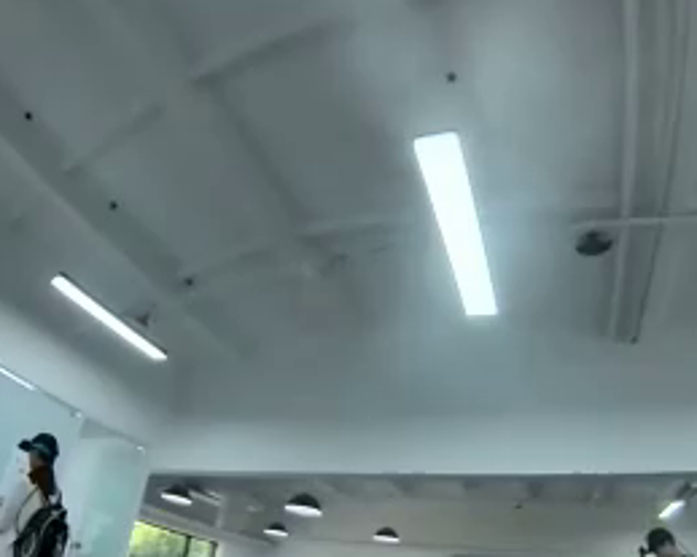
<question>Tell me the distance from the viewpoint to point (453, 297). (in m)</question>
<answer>Maybe 3.793 meters.</answer>
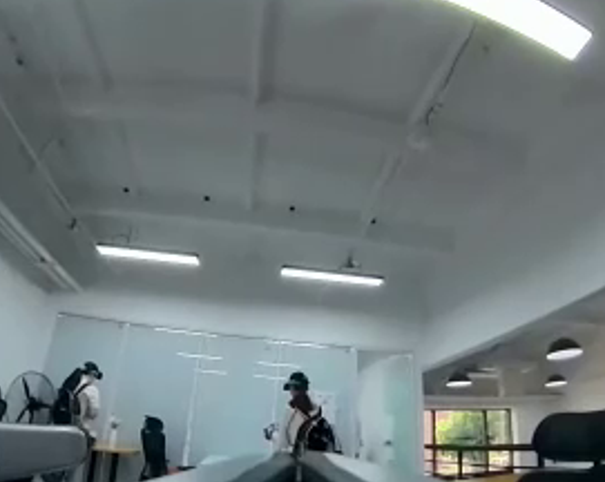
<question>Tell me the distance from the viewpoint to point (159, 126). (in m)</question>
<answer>Maybe 3.309 meters.</answer>
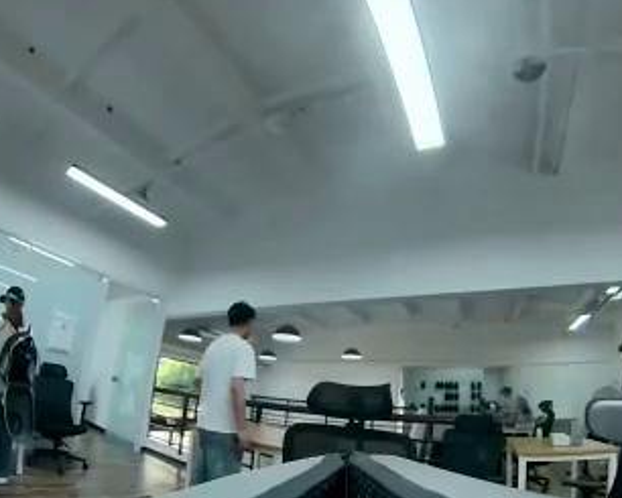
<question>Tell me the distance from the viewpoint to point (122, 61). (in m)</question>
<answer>Maybe 2.669 meters.</answer>
